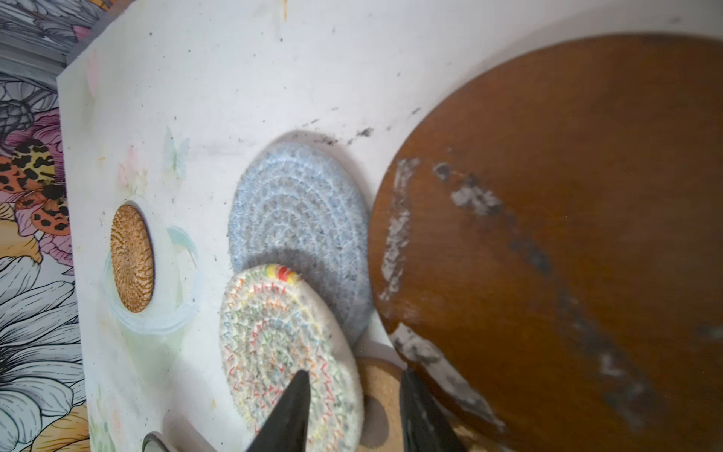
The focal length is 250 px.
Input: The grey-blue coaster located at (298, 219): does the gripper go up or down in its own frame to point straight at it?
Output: up
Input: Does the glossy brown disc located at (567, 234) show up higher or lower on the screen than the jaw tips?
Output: higher
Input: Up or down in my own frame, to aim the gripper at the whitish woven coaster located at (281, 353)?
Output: down
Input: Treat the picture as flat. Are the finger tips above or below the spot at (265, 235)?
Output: below
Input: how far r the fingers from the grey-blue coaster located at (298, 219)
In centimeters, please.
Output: 7.5
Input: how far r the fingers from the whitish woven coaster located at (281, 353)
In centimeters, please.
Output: 5.3
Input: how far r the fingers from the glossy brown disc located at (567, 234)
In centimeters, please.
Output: 8.2
